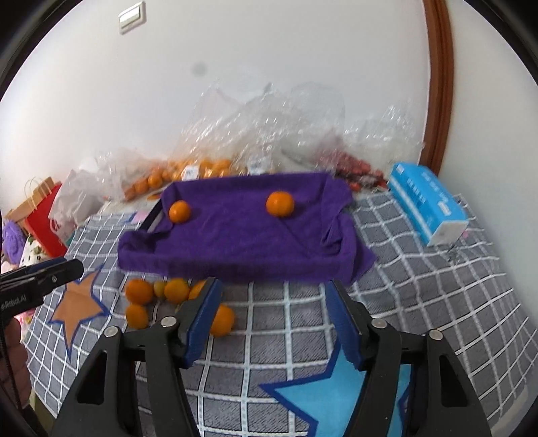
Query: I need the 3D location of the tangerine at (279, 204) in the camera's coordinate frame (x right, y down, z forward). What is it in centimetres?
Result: (0.9, -3.6, 30.6)
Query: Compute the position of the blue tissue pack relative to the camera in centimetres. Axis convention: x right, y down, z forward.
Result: (23.0, -1.6, 22.2)
